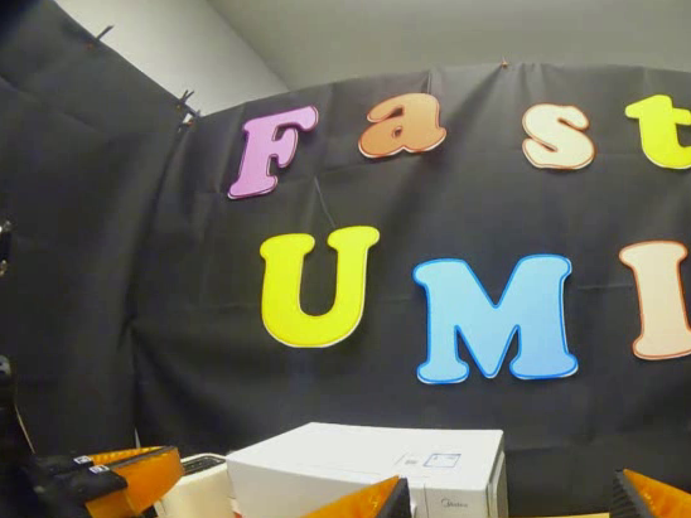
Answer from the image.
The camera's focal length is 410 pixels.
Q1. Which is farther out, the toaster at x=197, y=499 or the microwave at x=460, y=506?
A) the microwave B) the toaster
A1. B) the toaster

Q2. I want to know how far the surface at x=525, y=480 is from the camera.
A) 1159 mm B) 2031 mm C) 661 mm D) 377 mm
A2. C) 661 mm

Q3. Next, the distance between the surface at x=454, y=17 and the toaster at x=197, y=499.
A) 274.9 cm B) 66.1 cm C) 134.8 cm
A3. A) 274.9 cm

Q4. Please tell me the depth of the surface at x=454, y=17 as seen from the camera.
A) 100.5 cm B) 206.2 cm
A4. B) 206.2 cm

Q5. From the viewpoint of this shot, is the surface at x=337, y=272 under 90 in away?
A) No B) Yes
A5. B) Yes

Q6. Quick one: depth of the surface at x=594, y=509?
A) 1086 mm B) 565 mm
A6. B) 565 mm

